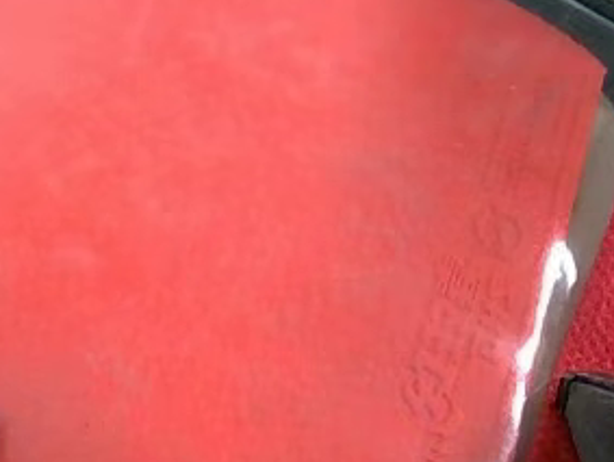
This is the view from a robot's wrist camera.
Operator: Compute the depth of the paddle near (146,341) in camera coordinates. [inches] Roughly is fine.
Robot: ~4 in
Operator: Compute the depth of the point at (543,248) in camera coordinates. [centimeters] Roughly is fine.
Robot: ~12 cm
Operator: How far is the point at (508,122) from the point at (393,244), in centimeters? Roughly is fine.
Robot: ~3 cm
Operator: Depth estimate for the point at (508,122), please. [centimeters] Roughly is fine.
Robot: ~14 cm
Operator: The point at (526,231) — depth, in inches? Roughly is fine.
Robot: ~5 in
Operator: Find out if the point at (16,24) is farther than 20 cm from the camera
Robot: No
